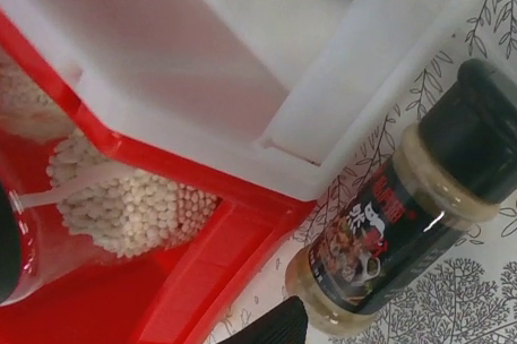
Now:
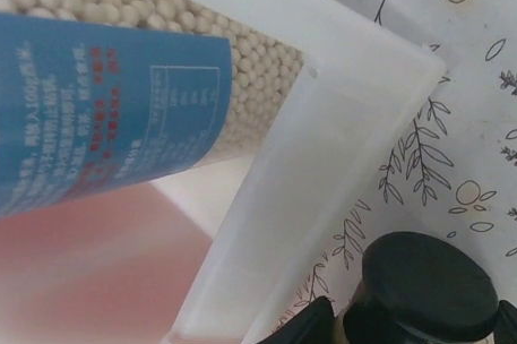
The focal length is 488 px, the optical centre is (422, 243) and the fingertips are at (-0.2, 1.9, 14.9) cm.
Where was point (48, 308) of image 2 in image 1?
[159, 84]
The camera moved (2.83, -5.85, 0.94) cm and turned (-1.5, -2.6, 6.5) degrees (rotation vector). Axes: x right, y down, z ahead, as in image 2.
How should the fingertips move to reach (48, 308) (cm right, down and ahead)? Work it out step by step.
In image 1: (159, 84)
Lens distortion: small
With the camera's turn undone = (159, 84) rotated by (1.5, 2.6, -6.5) degrees = (168, 103)
Shift in y = 103 − 308 = -205 px
Pixels from centre = 103 − 243 = -140 px
Depth = (focal length × move down − pixels from centre × move ahead) / shift = (488 × (-5.85) − (-140) × 0.94) / (-205) = (-2854.8 − (-131.6)) / (-205) = -2723.2 / (-205) = 13.3 cm
Right of the camera ≈ -10.4 cm
Down from the camera ≈ 1.8 cm
Offset = (right, down, depth) − fingertips = (-10.4, 1.8, 13.3) − (-0.2, 1.9, 14.9) = (-10.2, -0.1, -1.6) cm
Between the fingers? no
